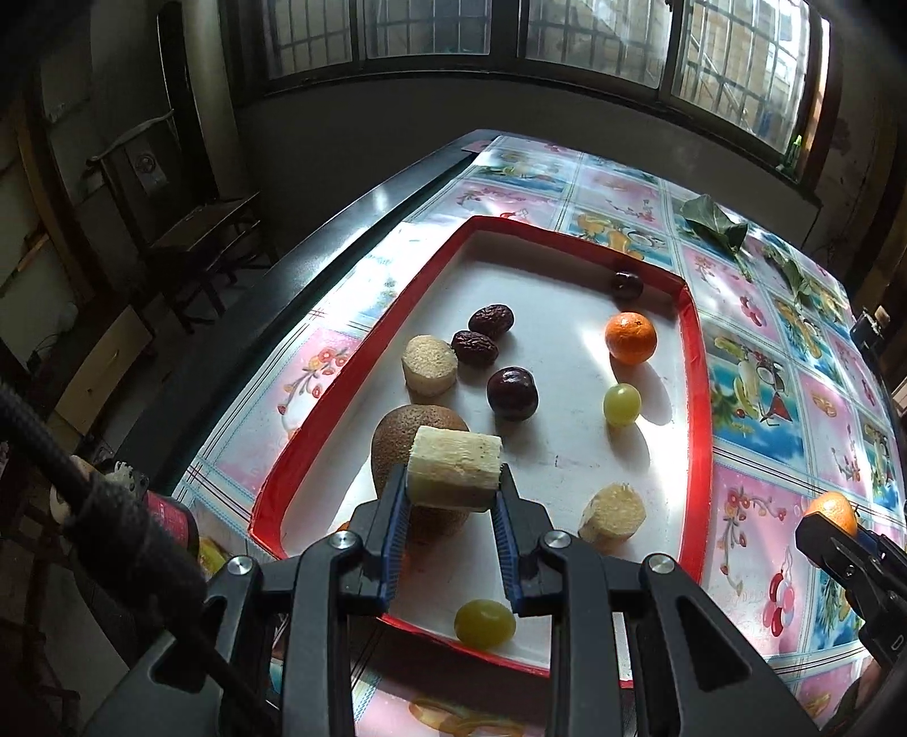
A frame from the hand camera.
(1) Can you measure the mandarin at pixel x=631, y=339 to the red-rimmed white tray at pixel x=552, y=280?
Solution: 97mm
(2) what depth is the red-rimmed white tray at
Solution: 270mm
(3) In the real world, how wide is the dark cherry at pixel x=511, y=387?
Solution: 27mm
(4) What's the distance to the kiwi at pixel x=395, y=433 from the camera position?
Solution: 143mm
